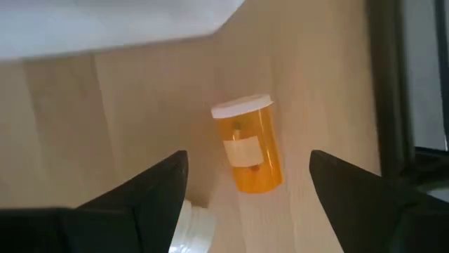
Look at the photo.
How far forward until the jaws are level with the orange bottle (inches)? approximately 2.3 inches
